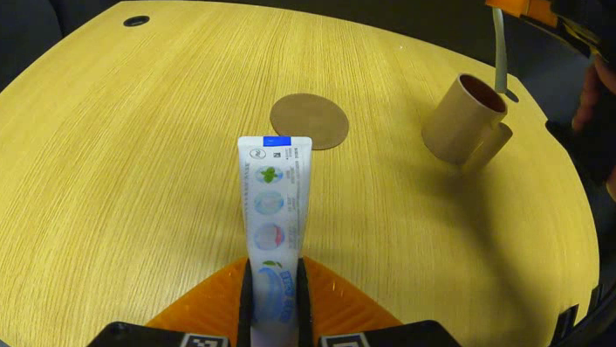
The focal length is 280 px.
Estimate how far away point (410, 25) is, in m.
0.519
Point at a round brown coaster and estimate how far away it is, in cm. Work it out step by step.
Location: (305, 114)
Edges: (274, 105), (346, 134)
Size in pixels = sqrt((346 - 274)^2 + (134 - 105)^2) = 78 px
Actual size: about 9.3 cm
Distance = focal length * actual size / size in pixels = 280 * 9.3 / 78 = 33.4 cm
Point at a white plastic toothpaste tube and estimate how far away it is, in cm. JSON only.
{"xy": [275, 158], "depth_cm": 13.2}
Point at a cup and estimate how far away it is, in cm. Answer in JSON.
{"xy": [465, 134], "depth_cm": 26.7}
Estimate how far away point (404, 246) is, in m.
0.229
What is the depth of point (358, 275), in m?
0.207
